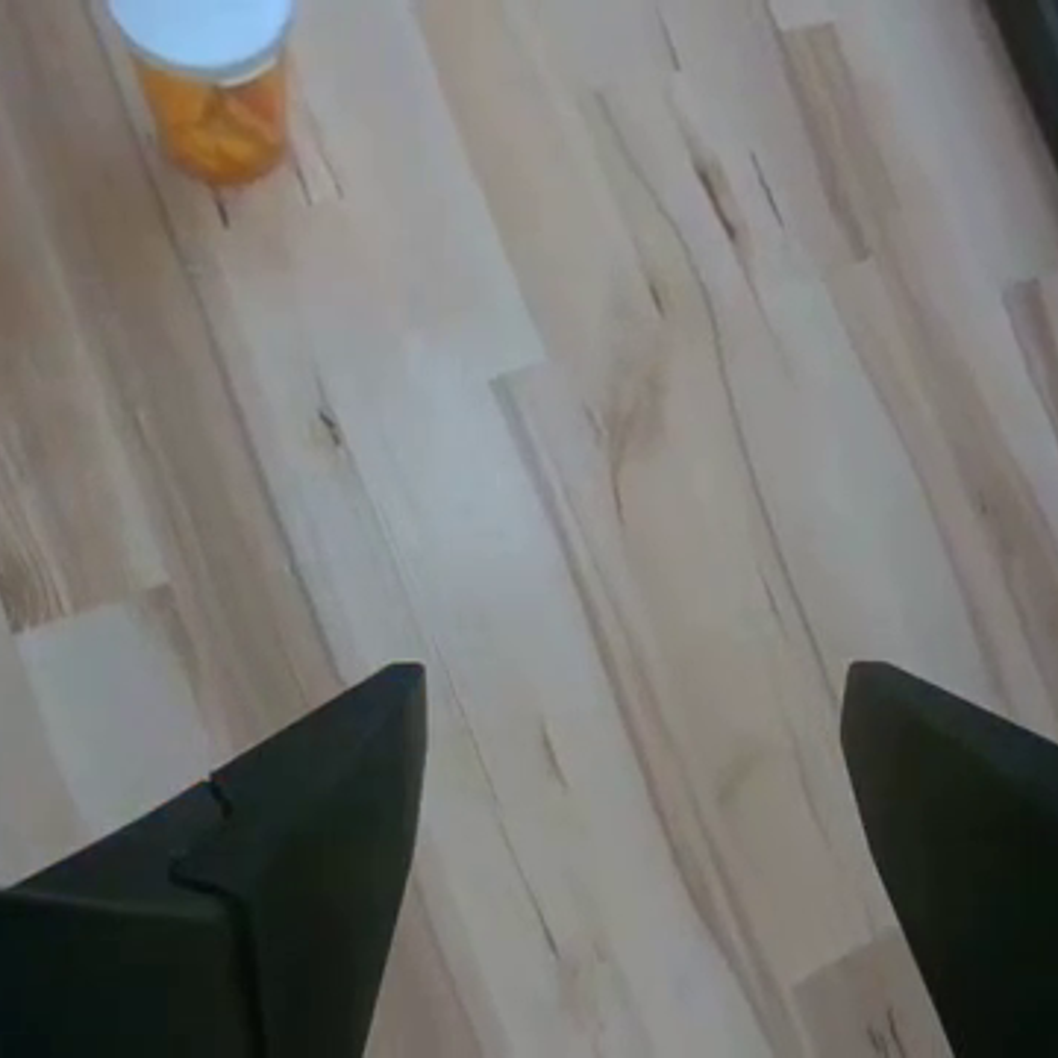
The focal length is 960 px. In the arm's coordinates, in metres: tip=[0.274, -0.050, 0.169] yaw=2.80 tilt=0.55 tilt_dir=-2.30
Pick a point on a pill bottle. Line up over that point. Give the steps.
Pill bottle: pixel (207, 42)
Going straight down, the gripper lands at: (440, 682)
Error right in the picture ≈ -0.069 m
Error up in the picture ≈ 0.154 m
Picture right, in the arm's axes = (cos(yaw), sin(yaw)) = (cos(2.80), sin(2.80)) = (-0.942, 0.335)
Picture up, in the arm's axes = (-sin(yaw), cos(yaw)) = (-0.335, -0.942)
Move = error right × picture right + error up × picture up = -0.069 × (-0.942, 0.335) + 0.154 × (-0.335, -0.942) = (0.013, -0.168) m
Goal = tip + move = (0.274, -0.050) + (0.013, -0.168) = (0.287, -0.218) m
Length of the move = √(0.013² + (-0.168)²) = 0.169 m
Lined up before moving (within 0.02 m)? 0.169 ≥ 0.02, so no
